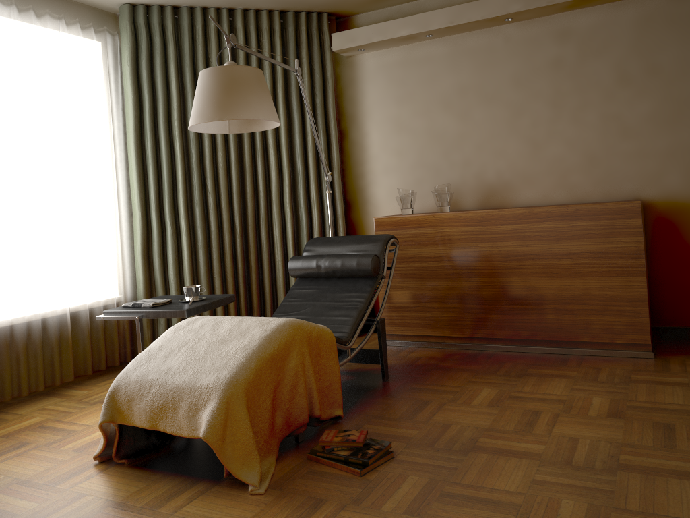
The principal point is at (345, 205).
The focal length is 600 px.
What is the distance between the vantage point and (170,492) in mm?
2136

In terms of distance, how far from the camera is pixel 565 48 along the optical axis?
3.95 metres

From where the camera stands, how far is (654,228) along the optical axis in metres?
3.73

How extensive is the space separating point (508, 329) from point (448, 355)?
16.1 inches

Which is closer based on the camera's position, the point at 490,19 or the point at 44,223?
the point at 44,223

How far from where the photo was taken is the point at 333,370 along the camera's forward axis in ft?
9.02

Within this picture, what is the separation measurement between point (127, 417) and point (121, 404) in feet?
0.19

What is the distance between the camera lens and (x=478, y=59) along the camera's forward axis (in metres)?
4.22

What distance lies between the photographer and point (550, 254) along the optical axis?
3608mm

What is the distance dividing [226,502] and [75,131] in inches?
105

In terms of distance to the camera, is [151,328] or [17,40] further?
[151,328]

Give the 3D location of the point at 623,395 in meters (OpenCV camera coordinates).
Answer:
(1.31, 0.90, 2.81)

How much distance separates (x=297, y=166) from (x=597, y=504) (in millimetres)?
3088

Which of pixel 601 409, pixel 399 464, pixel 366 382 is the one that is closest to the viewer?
pixel 399 464

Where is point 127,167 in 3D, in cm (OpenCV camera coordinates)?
(-152, -26, 416)

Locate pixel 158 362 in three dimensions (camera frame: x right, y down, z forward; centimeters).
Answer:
(-76, 64, 242)

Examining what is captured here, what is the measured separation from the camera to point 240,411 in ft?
7.08

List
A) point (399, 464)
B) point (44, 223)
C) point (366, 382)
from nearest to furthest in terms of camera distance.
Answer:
point (399, 464)
point (366, 382)
point (44, 223)

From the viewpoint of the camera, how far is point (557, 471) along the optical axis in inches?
82.2

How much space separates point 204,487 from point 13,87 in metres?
2.57

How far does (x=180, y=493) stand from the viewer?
212 cm

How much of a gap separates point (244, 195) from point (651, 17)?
9.67ft

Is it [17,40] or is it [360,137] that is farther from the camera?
[360,137]
